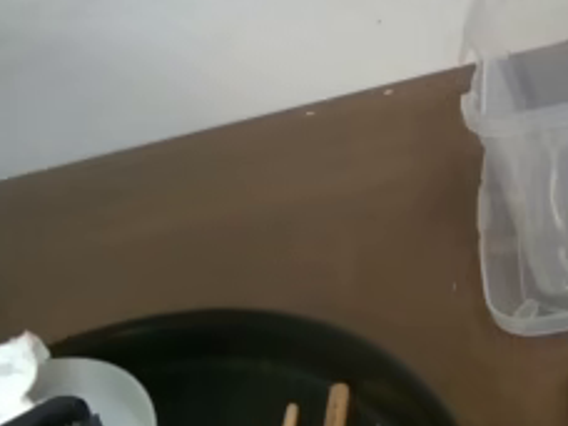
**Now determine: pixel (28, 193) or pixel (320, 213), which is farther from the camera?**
Pixel (28, 193)

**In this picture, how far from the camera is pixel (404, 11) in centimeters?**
59.3 cm

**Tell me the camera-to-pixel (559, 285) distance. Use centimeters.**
34.7 cm

